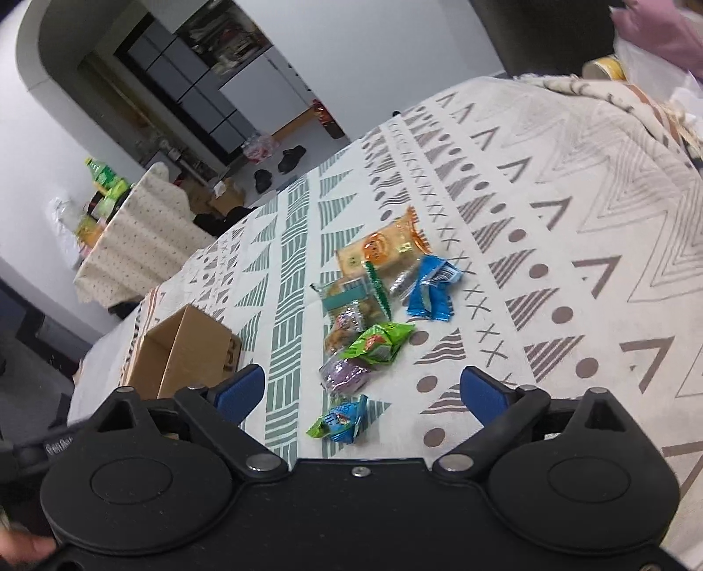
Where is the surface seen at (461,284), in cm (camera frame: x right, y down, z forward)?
(9.3, -0.4, 29.5)

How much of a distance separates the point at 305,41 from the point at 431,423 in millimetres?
1484

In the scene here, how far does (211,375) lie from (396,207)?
0.314m

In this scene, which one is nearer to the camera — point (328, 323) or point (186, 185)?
point (328, 323)

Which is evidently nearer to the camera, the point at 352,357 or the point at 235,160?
the point at 352,357

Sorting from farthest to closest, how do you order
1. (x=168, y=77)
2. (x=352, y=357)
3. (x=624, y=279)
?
(x=168, y=77) → (x=352, y=357) → (x=624, y=279)

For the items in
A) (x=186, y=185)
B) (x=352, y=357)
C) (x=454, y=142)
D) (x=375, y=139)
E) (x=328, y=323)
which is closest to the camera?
(x=352, y=357)

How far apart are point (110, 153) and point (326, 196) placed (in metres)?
1.798

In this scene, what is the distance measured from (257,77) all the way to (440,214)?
256.9 cm

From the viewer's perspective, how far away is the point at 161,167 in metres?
1.034

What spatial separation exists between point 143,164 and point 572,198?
3.246 m

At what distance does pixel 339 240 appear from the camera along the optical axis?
447 millimetres

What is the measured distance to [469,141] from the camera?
39.6cm

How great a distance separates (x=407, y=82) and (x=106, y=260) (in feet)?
4.688

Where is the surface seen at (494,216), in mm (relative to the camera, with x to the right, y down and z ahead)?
(135, -73, 307)

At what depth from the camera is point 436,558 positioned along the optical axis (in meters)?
0.034

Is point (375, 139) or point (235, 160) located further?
point (235, 160)

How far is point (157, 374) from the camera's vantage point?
0.432m

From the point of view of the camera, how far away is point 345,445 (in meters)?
0.260

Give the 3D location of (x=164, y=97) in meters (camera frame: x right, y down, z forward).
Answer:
(-1.988, -1.940, 2.463)

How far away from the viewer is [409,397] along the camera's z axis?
0.842 ft

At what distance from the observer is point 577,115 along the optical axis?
0.865ft

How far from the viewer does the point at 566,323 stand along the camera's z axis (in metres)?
0.208
